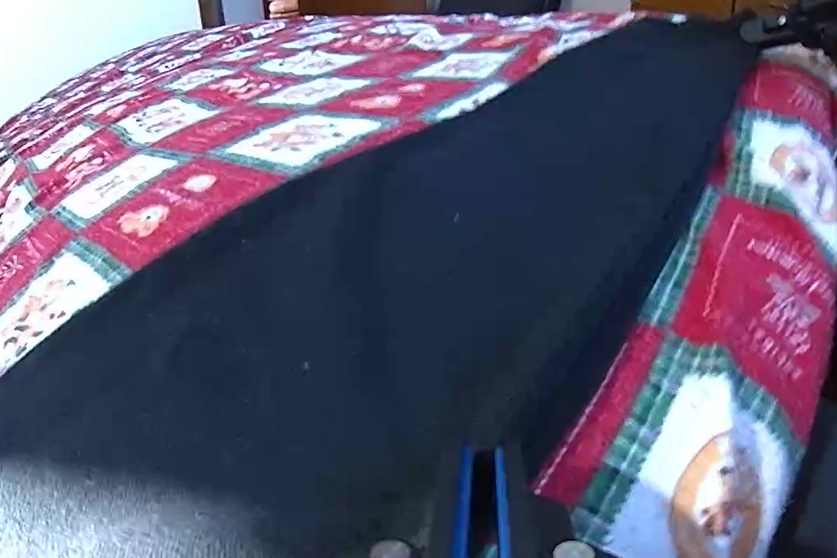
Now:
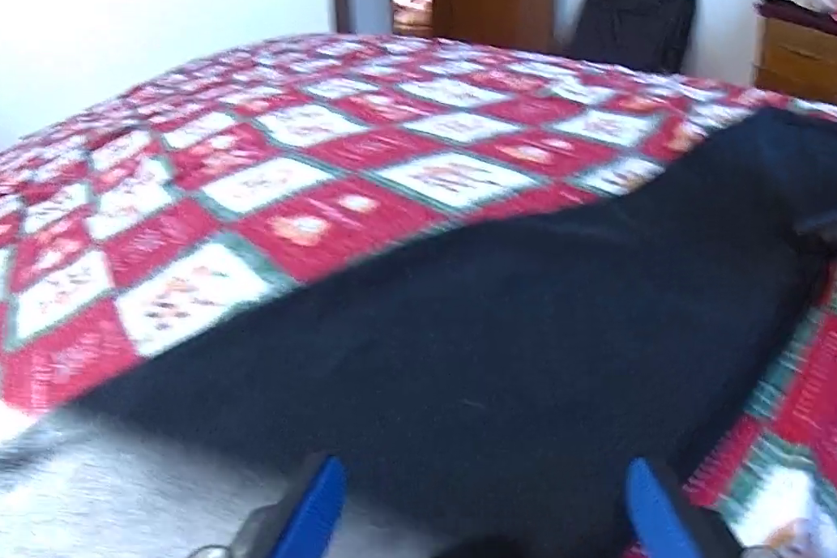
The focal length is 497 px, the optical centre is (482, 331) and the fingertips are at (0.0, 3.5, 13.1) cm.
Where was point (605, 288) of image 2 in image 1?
[448, 213]
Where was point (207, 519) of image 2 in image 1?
[53, 539]
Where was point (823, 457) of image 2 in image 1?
[743, 356]
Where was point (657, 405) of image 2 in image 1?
[520, 328]
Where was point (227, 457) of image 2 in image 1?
[71, 470]
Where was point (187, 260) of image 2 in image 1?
[44, 277]
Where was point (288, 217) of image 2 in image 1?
[134, 212]
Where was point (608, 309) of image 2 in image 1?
[453, 234]
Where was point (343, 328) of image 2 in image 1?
[177, 311]
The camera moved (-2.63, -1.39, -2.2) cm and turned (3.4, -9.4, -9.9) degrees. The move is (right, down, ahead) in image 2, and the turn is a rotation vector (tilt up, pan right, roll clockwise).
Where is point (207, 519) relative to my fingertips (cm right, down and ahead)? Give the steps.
Match in image 1: (53, 539)
Lens distortion: too large to triangulate
Depth by eye: about 12.7 cm
Right of the camera: about -8.4 cm
Down from the camera: about 5.7 cm
From the fingertips = (right, down, depth) - fingertips = (-8.4, 5.7, 12.7) - (0.0, 3.5, 13.1) = (-8.4, 2.2, -0.4) cm
Would the fingertips close on that exact spot? no
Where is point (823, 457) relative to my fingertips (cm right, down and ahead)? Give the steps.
Match in image 1: (743, 356)
Lens distortion: too large to triangulate
Depth by eye: about 16.3 cm
Right of the camera: about 13.9 cm
Down from the camera: about 5.1 cm
From the fingertips = (right, down, depth) - fingertips = (13.9, 5.1, 16.3) - (0.0, 3.5, 13.1) = (13.9, 1.6, 3.2) cm
Would the fingertips close on that exact spot? no
